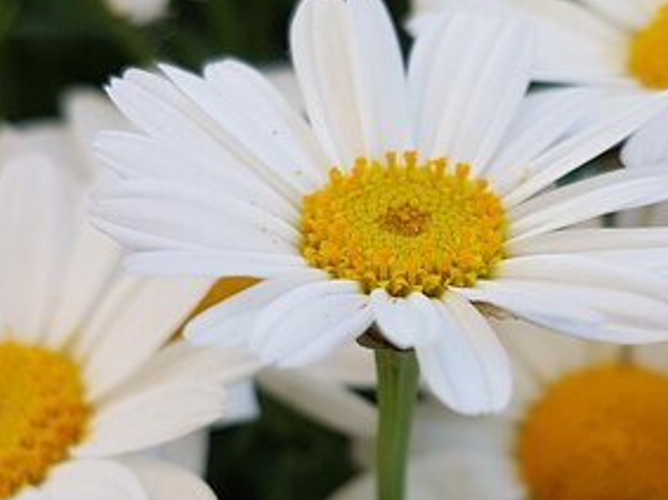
Prompt: The yellow pollen disc at x=404, y=225 — how long is it in millimeters? Leave out the unit.
Response: 12

Prompt: what is distance of the yellow flower center at x=617, y=456 to the camera
(Unit: millimeters) Leave out the unit.
Response: 195

Prompt: If you measured straight from the yellow flower center at x=617, y=456 to the white flower head at x=397, y=201 with a ruler, what would you get in millimeters? Leave out the unit.
Response: 35

